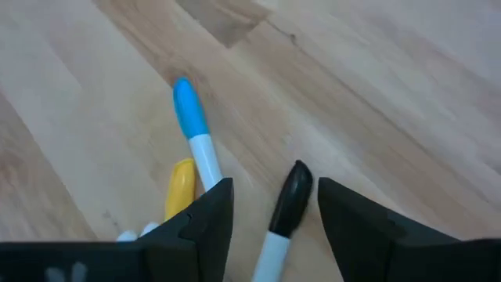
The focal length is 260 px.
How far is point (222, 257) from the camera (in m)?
0.084
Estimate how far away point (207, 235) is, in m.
0.067
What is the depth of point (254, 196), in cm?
13.8
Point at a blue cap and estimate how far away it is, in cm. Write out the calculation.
Position in the image: (190, 114)
Edge pixels: (175, 111), (201, 103)
Span in pixels = sqrt((201 - 175)**2 + (111 - 103)**2) = 27 px
True span ~ 1.5 cm
Depth = focal length * true span / span in pixels = 260 * 1.5 / 27 = 14.4 cm
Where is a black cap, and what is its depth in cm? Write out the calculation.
Position in the image: (296, 189)
Edge pixels: (280, 235), (305, 165)
Span in pixels = sqrt((305 - 280)**2 + (235 - 165)**2) = 74 px
True span ~ 3.8 cm
Depth = focal length * true span / span in pixels = 260 * 3.8 / 74 = 13.4 cm
